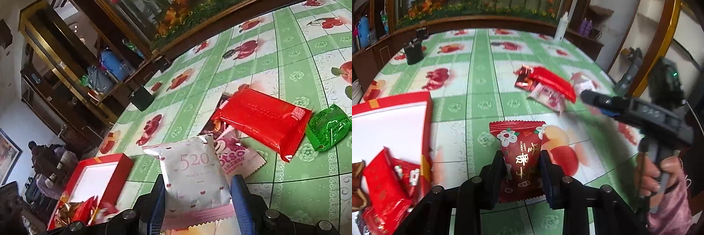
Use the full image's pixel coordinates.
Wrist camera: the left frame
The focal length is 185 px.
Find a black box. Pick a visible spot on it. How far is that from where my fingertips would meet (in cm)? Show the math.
Where the fingertips would meet: pixel (200, 182), depth ~ 12.9 cm
Black box: pixel (143, 98), depth ~ 50.0 cm
Ahead = object depth - fingertip depth = 50.0 - 12.9 = 37.1 cm
Right of the fingertips ~ -15.8 cm
Down from the fingertips ~ -12.9 cm
Straight-line distance = sqrt(ahead**2 + right**2 + down**2) = sqrt(37.1**2 + (-15.8)**2 + (-12.9)**2) = 42.3 cm
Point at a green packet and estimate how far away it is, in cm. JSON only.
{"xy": [329, 127], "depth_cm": 13.1}
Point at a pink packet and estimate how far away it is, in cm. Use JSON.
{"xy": [239, 161], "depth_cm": 18.4}
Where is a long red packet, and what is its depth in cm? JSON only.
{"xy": [263, 120], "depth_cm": 18.4}
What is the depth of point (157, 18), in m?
1.27
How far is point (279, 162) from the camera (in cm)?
16.3
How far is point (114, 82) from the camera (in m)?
1.80
